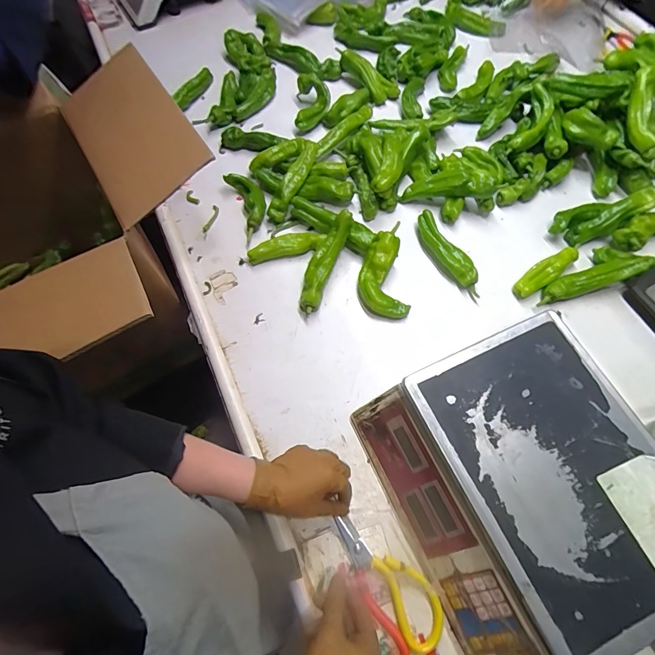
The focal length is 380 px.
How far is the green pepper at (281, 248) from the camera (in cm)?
66.3
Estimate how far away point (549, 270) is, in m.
0.626
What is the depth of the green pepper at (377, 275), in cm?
62.6
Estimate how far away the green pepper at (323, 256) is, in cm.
62.3
